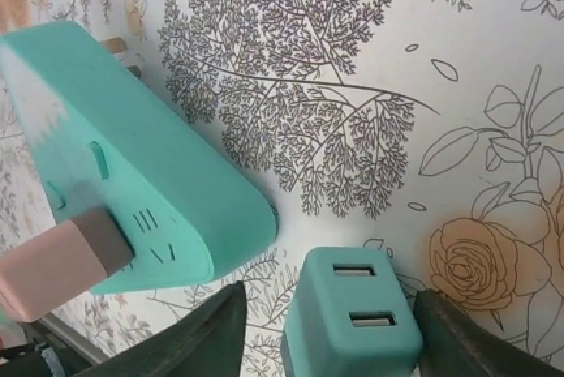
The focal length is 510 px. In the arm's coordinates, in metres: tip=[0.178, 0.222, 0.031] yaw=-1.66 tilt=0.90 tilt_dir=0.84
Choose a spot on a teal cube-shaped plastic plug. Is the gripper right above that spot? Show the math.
Teal cube-shaped plastic plug: pixel (353, 361)
Spot straight below the gripper: (330, 300)
Gap right in the image ≈ 0.023 m
Gap up in the image ≈ -0.002 m
Image right, in the arm's axes = (cos(yaw), sin(yaw)) = (cos(-1.66), sin(-1.66)) = (-0.089, -0.996)
Image up, in the arm's axes = (-sin(yaw), cos(yaw)) = (0.996, -0.089)
Move = gap right * image right + gap up * image up = 0.023 * (-0.089, -0.996) + (-0.002) * (0.996, -0.089) = (-0.004, -0.023) m
New position = tip + move = (0.178, 0.222) + (-0.004, -0.023) = (0.174, 0.199) m
Length of the move = sqrt((-0.004)^2 + (-0.023)^2) = 0.023 m
Lined up (within 0.02 m)? 0.023 >= 0.02, so no
